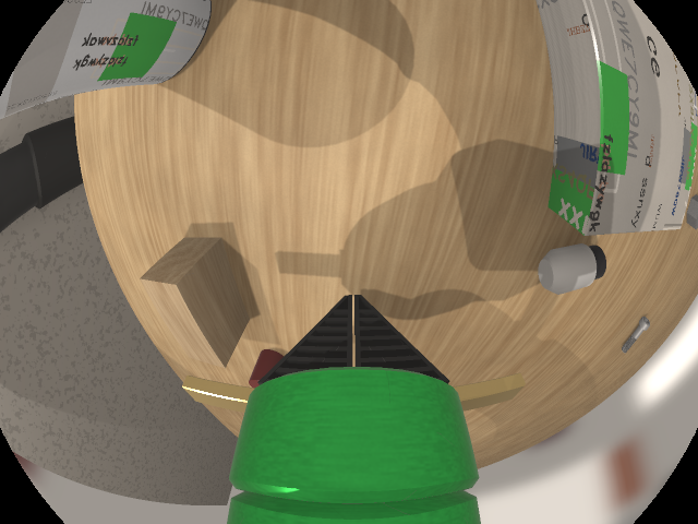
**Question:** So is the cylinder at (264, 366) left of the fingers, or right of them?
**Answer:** Left for the cylinder at (264, 366).

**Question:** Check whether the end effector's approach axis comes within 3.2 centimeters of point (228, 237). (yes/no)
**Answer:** no

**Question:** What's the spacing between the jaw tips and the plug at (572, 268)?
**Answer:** It measures 10.8 centimeters.

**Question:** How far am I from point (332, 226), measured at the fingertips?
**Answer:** 3.8 centimeters in a straight line.

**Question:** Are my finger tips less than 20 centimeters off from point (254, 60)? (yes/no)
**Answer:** yes

